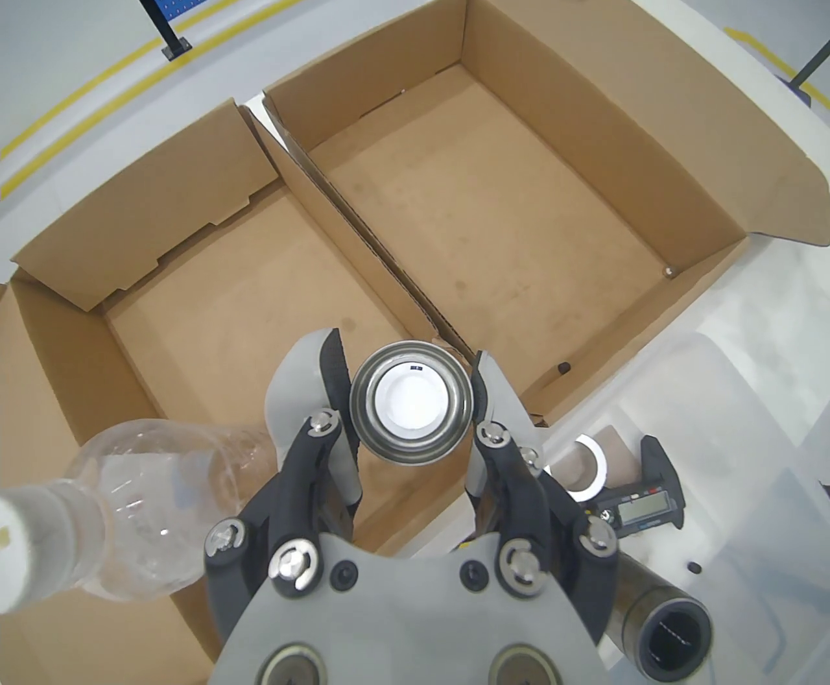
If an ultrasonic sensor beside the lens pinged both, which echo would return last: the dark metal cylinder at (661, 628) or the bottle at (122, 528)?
The dark metal cylinder

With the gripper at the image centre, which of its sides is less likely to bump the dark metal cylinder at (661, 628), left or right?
Left

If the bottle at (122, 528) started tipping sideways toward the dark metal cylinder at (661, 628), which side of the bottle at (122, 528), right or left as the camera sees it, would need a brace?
Right

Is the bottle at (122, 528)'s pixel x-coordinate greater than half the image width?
No

